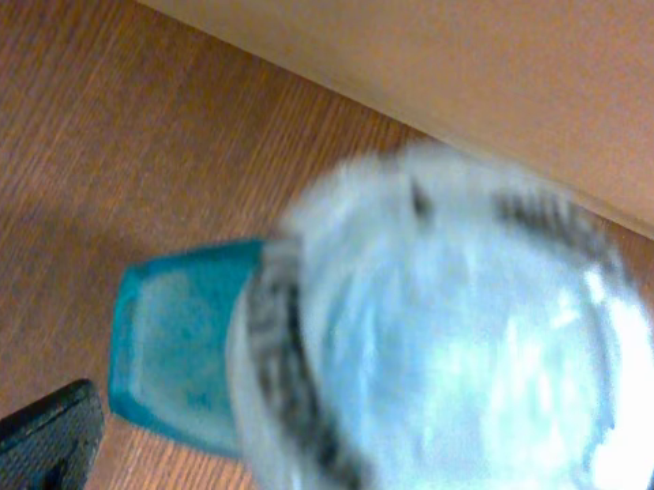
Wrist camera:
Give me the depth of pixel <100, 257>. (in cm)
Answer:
19.0
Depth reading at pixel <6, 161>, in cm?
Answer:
18.8
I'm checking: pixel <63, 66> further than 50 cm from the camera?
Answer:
Nope.
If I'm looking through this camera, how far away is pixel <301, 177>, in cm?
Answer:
21.0
